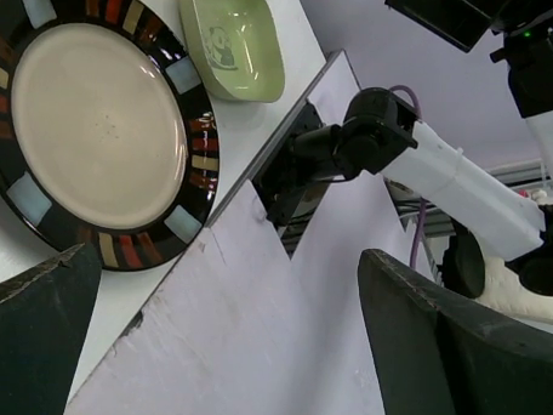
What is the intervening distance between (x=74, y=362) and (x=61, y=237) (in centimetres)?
18.6

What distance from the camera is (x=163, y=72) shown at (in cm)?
41.7

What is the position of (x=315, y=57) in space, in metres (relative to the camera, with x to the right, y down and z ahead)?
(0.058, -0.225, 0.718)

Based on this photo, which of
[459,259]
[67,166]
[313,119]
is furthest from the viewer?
[459,259]

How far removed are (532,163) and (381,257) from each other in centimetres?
76.1

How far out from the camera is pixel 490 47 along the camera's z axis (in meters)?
0.734

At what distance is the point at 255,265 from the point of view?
1.658ft

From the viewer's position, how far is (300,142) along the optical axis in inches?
22.72

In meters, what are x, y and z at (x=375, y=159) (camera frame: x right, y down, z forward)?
(0.107, -0.052, 0.527)

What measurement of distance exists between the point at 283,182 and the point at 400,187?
15.32 inches

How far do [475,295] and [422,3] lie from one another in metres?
1.756

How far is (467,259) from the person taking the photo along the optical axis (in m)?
1.868

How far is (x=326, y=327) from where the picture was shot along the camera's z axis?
0.617m

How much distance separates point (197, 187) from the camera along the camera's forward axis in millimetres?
418

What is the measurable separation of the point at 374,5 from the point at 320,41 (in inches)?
4.03

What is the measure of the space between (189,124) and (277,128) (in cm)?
18.3

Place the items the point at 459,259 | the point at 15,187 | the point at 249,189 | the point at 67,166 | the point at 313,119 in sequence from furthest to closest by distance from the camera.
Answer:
the point at 459,259
the point at 313,119
the point at 249,189
the point at 67,166
the point at 15,187

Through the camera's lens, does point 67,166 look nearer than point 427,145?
Yes

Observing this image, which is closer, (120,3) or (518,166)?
(120,3)

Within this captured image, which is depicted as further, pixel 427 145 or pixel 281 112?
pixel 281 112

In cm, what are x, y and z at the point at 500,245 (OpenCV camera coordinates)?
(25.8, 4.4, 56.7)

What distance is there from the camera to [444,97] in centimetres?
80.4

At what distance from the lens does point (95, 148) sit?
355mm
